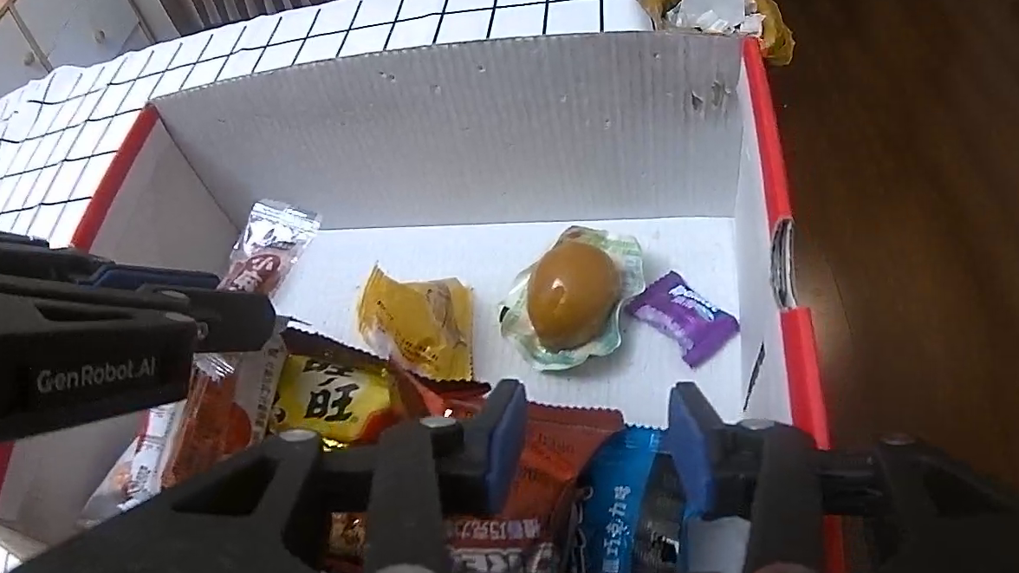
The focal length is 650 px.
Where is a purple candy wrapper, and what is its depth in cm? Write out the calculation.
Pixel: (666, 306)
Edges: (649, 286), (719, 349)
Size in pixels = sqrt((719 - 649)^2 + (349 - 286)^2) = 94 px
Real size: about 4.2 cm
Distance = focal length * real size / size in pixels = 650 * 4.2 / 94 = 29.0 cm
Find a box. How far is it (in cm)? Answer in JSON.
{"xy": [450, 158], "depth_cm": 28.0}
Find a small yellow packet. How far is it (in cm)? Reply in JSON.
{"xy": [421, 322], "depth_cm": 24.4}
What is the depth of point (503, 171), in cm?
28.7
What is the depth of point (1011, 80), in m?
1.415
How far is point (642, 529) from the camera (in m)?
0.187
